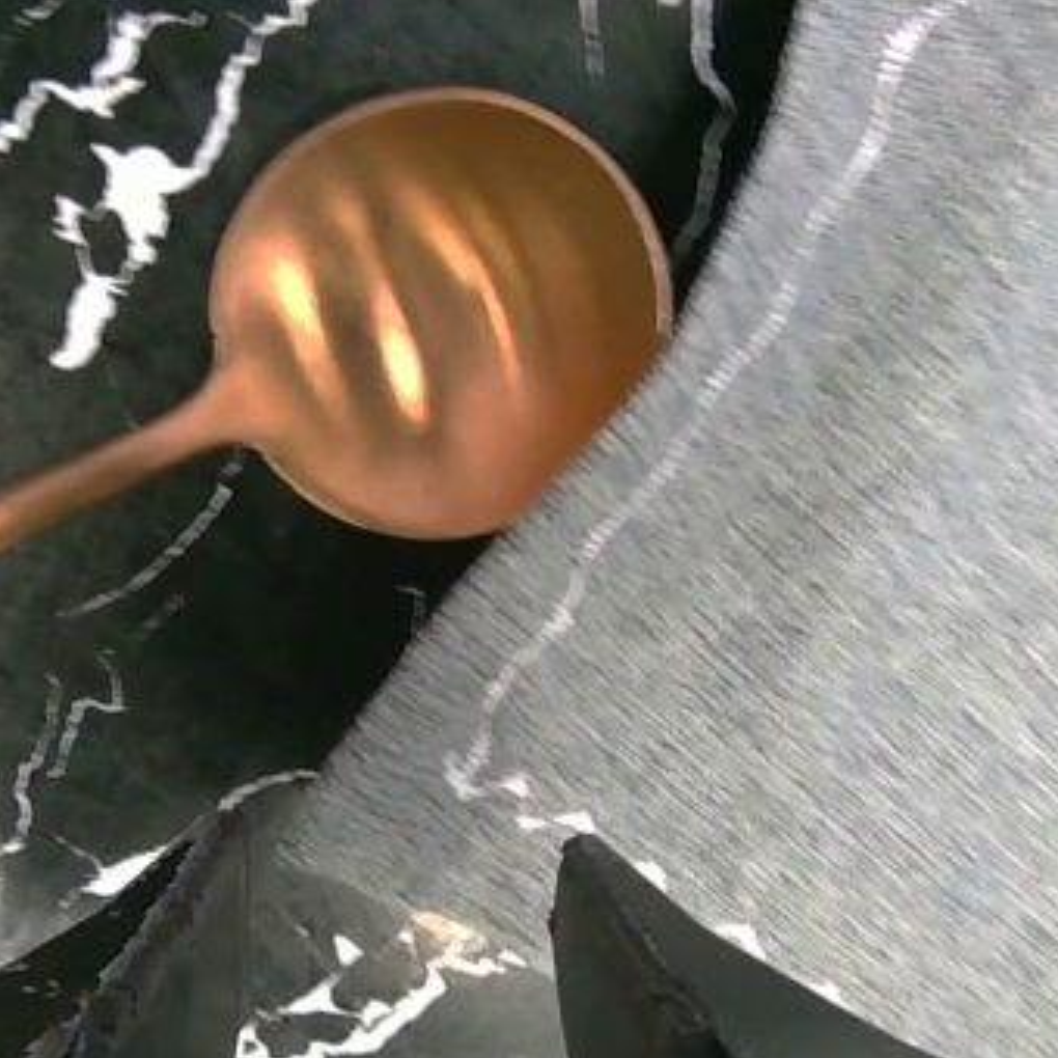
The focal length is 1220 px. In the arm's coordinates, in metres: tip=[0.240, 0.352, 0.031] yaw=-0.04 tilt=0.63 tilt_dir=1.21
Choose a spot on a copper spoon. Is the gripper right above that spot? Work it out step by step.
Copper spoon: at (440, 300)
Going straight down, the gripper lands at: (360, 808)
Error right in the picture ≈ 0.006 m
Error up in the picture ≈ 0.065 m
Picture right, in the arm's axes = (cos(yaw), sin(yaw)) = (cos(-0.04), sin(-0.04)) = (0.999, -0.040)
Picture up, in the arm's axes = (-sin(yaw), cos(yaw)) = (0.040, 0.999)
Move = error right × picture right + error up × picture up = 0.006 × (0.999, -0.040) + 0.065 × (0.040, 0.999) = (0.009, 0.065) m
Target = tip + move = (0.240, 0.352) + (0.009, 0.065) = (0.249, 0.417) m
Distance to move = √(0.009² + 0.065²) = 0.066 m
Lined up (within 0.02 m)? 0.066 ≥ 0.02, so no
